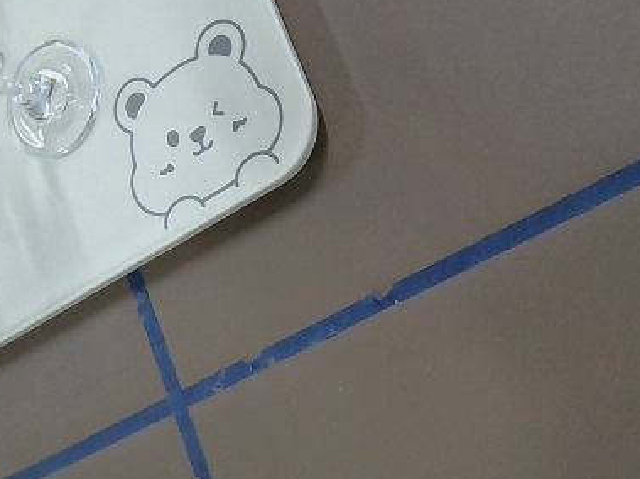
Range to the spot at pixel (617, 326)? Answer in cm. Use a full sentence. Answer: The spot at pixel (617, 326) is at a depth of 32.0 centimeters.
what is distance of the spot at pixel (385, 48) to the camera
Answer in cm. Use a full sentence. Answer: The z-distance from the camera to the spot at pixel (385, 48) is 38.4 centimeters.
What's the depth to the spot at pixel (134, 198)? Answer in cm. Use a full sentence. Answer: The spot at pixel (134, 198) lies at roughly 45.0 centimeters from the camera.
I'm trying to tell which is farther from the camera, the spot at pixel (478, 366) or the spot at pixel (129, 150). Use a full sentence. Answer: Between the spot at pixel (478, 366) and the spot at pixel (129, 150), the more distant from the lens is the spot at pixel (129, 150).
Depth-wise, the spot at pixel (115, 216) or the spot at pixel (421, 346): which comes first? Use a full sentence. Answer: Looking at the spot at pixel (115, 216) and the spot at pixel (421, 346), what sits nearer the lens is the spot at pixel (421, 346).
